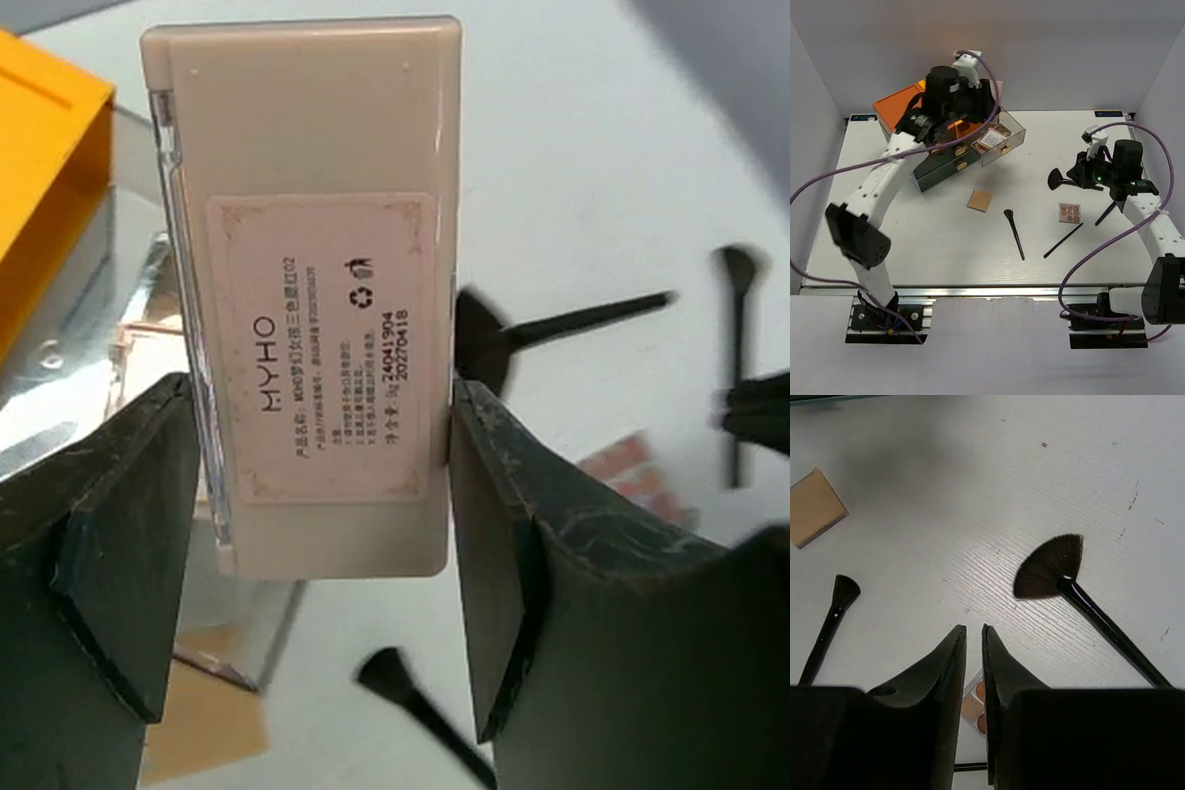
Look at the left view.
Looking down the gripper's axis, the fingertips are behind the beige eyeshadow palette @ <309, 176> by 0.8 cm.
